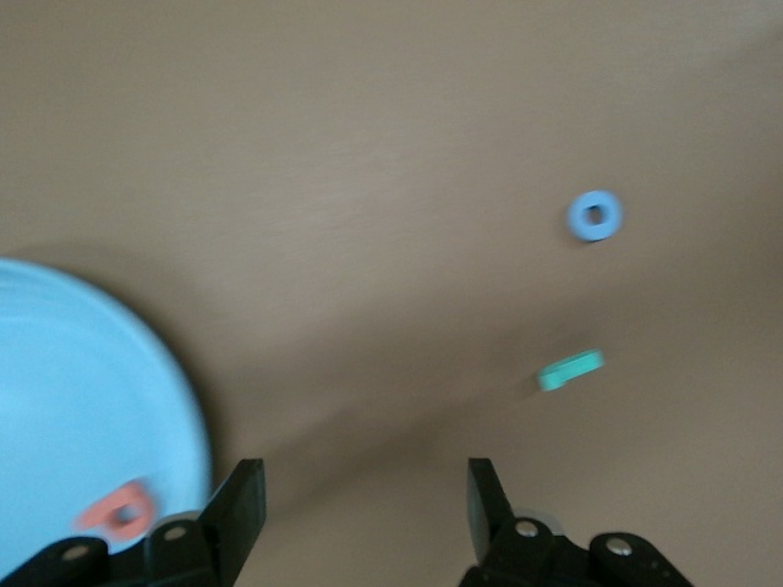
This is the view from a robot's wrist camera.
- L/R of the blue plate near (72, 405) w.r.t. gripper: left
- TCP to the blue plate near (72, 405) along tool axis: 0.065 meters
